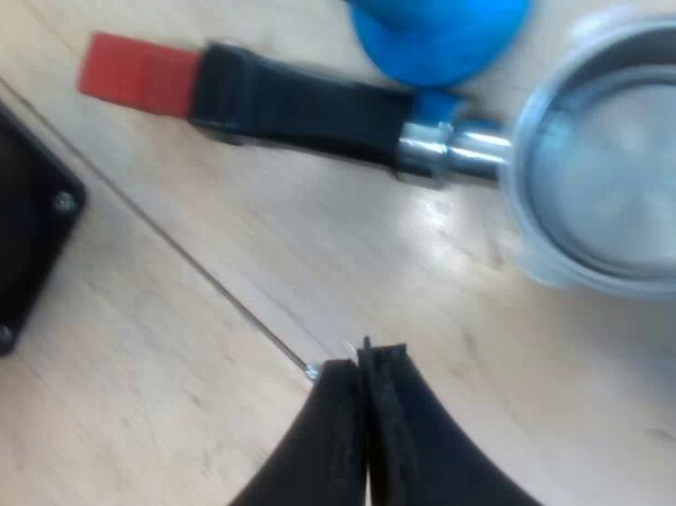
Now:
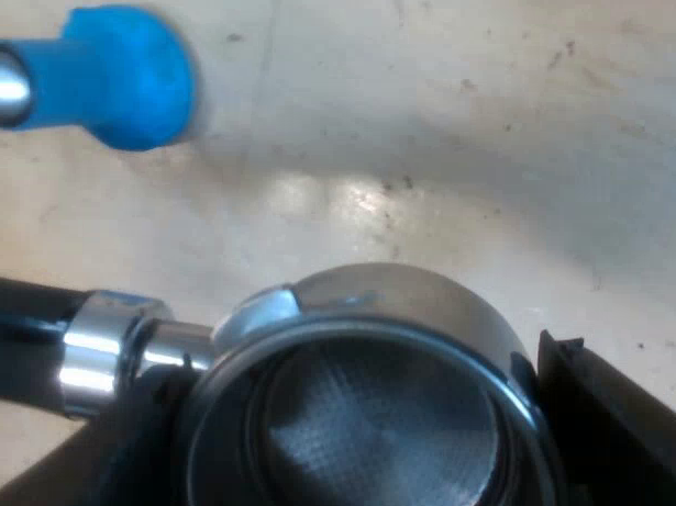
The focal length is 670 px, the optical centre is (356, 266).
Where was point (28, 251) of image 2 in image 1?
[225, 180]
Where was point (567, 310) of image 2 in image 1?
out of view
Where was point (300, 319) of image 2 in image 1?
moved
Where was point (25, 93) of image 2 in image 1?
out of view
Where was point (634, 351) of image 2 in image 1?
out of view
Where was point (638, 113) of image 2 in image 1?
out of view
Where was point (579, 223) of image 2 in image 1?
out of view
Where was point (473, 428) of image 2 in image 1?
out of view
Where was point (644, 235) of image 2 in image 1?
out of view
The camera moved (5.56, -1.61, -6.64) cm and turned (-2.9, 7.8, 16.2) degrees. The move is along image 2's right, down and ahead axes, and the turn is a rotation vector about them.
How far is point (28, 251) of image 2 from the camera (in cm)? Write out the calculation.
In image 1: (225, 180)
Lens distortion: small
Without the rotation = (225, 180) rotated by (2.9, -7.8, -16.2) degrees = (102, 197)
Shift in x = 102 - 28 = 74 px
Pixels from centre = 102 - 356 = -254 px
Depth = (focal length * move right - pixels from centre * move ahead) / shift = (670 * 5.56 - (-254) * (-6.64)) / 74 = (3725.2 - 1686.56) / 74 = 2038.64 / 74 = 27.5 cm
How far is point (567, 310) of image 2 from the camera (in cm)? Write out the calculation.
In image 1: out of view, so can't triangulate
Depth ≈ 23.0 cm
